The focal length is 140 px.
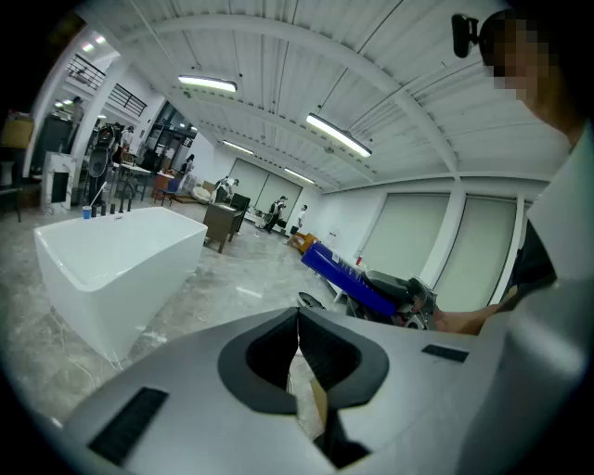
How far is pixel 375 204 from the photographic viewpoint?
3.086m

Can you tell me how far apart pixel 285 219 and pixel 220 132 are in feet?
12.904

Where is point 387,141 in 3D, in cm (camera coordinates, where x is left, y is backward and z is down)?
(-153.7, -181.1, -164.9)

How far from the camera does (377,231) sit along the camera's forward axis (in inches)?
113.49

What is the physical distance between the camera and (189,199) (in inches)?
173.59

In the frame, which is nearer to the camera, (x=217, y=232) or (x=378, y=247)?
(x=217, y=232)

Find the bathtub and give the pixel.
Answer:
(111, 270)

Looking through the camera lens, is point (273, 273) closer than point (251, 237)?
Yes

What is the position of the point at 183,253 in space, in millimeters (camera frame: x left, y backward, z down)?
(1005, -1063, 124)

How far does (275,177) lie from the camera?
516.6cm

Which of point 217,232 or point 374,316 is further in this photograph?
point 217,232

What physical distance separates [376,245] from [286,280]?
2.026m

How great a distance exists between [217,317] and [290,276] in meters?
1.756

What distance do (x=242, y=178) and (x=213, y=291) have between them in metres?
4.883

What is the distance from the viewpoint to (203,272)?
5.222 feet

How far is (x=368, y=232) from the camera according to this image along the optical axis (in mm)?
3053

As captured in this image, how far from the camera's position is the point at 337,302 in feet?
7.992

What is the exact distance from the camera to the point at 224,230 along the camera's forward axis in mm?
2198
